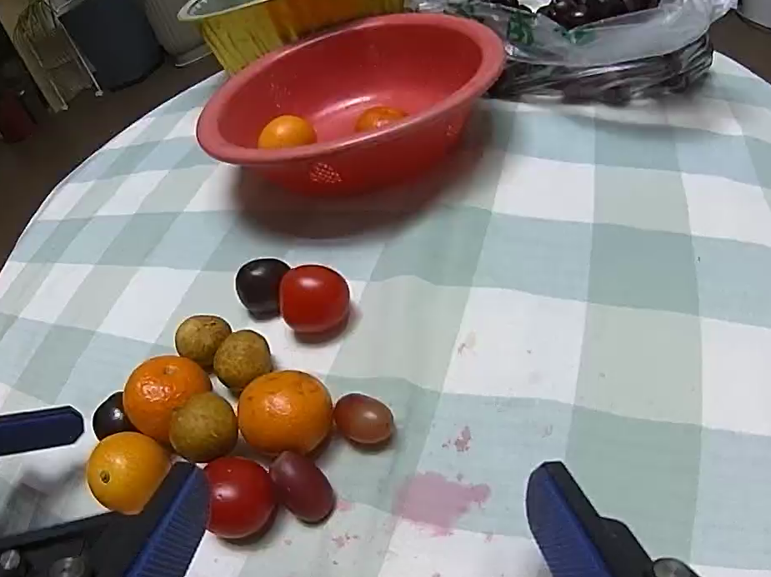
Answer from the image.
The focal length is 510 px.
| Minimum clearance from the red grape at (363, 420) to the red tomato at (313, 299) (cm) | 4.3 cm |
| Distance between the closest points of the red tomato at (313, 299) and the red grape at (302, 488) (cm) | 6.3 cm |
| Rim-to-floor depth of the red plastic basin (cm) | 5.5 cm |
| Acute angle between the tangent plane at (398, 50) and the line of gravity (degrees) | 23 degrees |
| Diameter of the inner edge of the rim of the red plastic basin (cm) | 18.1 cm |
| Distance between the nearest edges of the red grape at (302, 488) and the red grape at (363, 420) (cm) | 1.7 cm |
